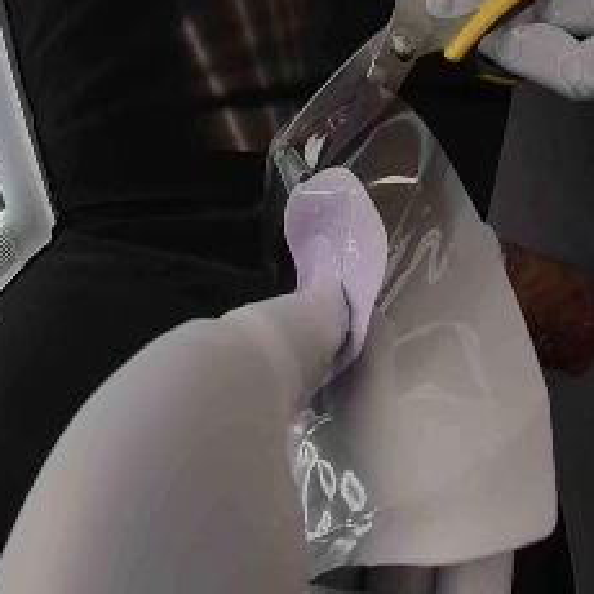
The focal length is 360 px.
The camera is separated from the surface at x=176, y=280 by 38.8in.
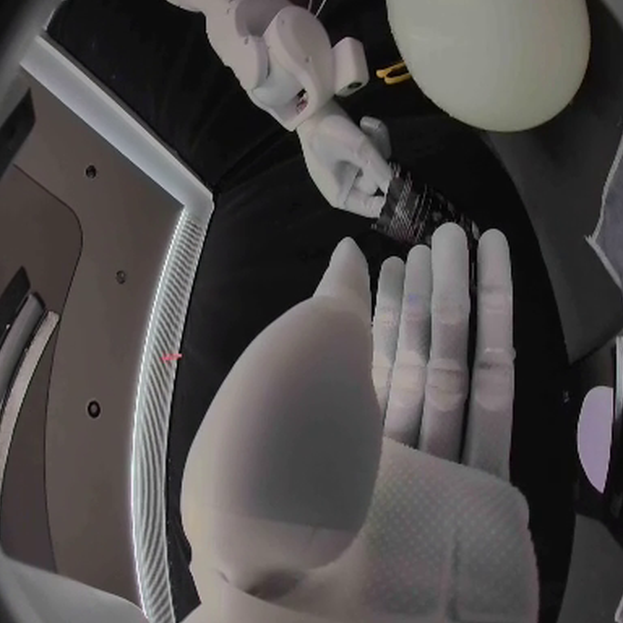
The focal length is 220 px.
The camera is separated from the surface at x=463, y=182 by 21.7in.
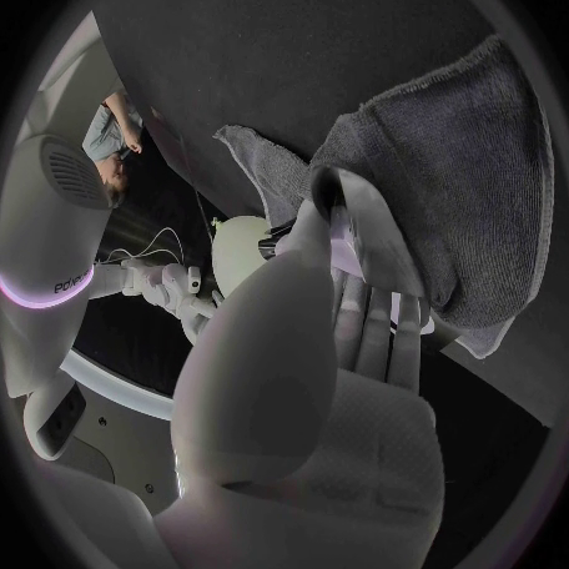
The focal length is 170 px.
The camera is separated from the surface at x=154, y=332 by 45.6in.
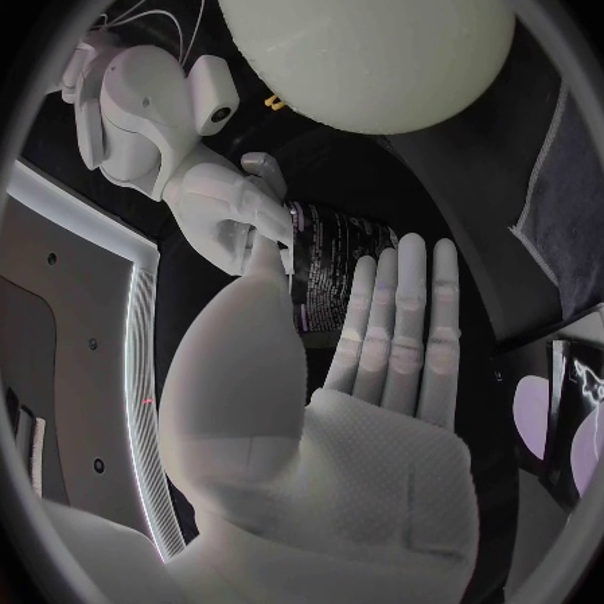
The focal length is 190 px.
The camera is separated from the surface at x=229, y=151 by 37.1in.
